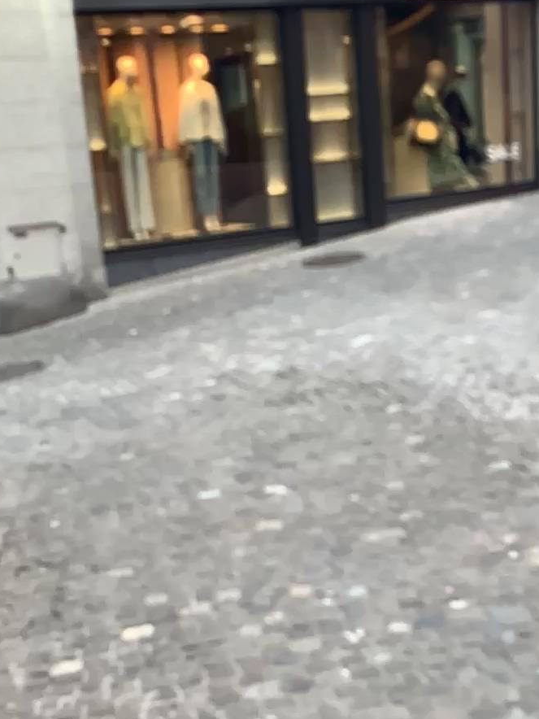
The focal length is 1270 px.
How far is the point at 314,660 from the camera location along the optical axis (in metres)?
3.83

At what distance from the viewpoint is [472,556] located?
4565 millimetres

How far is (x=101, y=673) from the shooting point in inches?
158

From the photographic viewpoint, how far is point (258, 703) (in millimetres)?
3575
